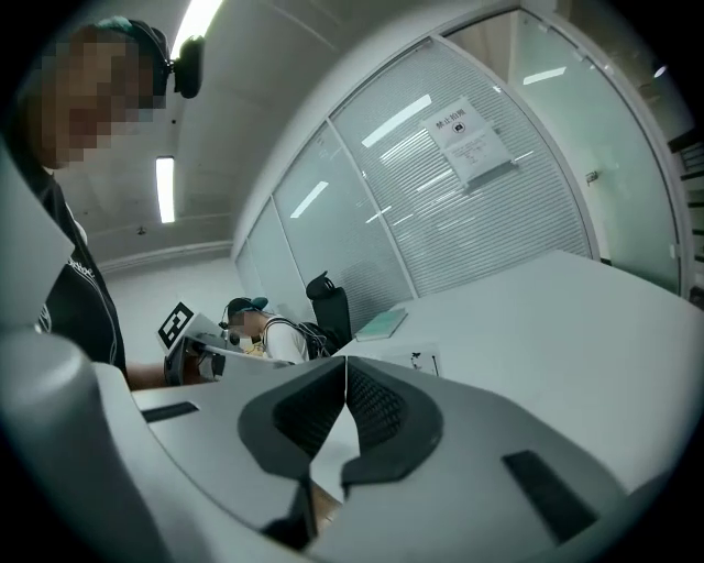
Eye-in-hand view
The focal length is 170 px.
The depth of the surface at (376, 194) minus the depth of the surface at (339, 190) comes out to -18 cm.
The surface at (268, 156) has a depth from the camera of 174 cm.
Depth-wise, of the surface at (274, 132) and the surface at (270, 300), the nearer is the surface at (274, 132).
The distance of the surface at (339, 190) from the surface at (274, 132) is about 147 cm.
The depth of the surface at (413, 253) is 102 cm.
